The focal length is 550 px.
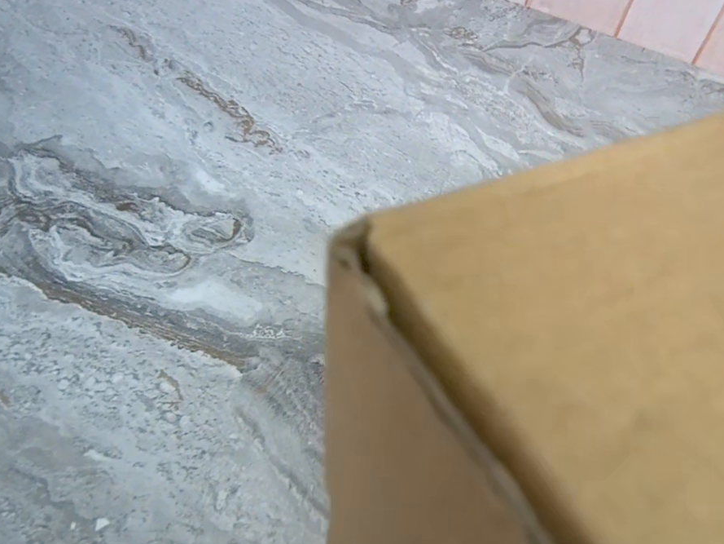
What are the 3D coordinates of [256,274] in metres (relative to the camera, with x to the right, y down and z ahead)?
(-0.042, 0.002, 0.246)

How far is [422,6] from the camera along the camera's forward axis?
1.332 feet

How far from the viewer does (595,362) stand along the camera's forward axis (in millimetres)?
57

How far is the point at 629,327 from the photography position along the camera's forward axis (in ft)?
0.196

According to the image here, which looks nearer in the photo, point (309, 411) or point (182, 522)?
point (182, 522)

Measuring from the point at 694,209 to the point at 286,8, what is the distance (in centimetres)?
35.0

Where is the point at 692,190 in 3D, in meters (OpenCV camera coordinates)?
(0.051, -0.012, 0.077)

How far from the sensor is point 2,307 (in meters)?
0.226

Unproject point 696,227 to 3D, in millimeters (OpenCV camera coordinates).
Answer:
(48, -6, 71)

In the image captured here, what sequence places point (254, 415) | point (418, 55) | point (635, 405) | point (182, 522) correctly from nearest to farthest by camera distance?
point (635, 405)
point (182, 522)
point (254, 415)
point (418, 55)

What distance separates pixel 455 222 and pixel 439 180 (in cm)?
23.3

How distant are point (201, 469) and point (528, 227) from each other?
0.160 meters

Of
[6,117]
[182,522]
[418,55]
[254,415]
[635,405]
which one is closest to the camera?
[635,405]

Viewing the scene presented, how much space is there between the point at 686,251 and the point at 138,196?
0.243 m

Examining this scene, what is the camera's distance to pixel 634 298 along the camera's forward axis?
0.205 ft

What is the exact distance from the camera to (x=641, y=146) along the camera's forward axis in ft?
0.272

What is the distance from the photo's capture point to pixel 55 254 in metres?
0.243

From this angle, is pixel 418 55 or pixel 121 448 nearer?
pixel 121 448

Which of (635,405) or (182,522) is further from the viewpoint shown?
(182,522)

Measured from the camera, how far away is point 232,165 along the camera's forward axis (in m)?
0.286

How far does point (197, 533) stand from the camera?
18.2 cm

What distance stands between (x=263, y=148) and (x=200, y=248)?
68mm

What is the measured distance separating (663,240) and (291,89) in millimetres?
285
